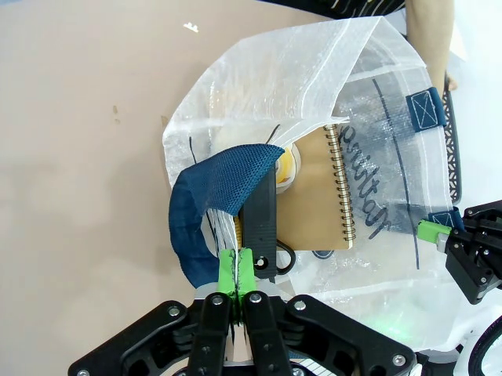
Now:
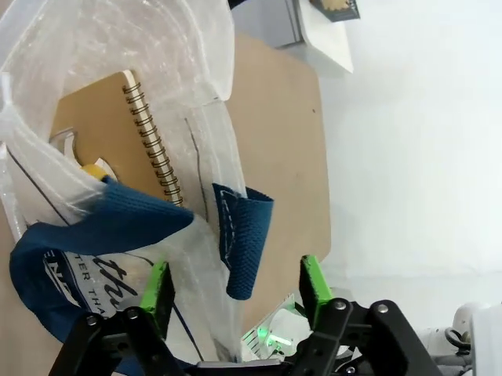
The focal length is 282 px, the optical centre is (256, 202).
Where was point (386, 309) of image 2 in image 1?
on the gripper
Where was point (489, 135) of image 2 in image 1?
out of view
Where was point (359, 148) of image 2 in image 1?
[481, 141]
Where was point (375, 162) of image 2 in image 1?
[496, 155]
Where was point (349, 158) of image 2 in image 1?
[472, 151]
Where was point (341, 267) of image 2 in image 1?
hidden
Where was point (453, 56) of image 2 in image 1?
out of view
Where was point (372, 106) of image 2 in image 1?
[490, 96]
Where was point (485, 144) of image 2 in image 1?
out of view
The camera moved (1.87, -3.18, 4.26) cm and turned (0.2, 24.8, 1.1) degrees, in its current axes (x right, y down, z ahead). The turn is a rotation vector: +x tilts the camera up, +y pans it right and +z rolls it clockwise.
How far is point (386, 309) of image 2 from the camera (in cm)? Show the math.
Match in image 1: it moves with the camera, so can't triangulate
Estimated depth ~ 9.7 cm
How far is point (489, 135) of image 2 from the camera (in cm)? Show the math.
Match in image 1: out of view, so can't triangulate
Estimated depth ~ 90.2 cm
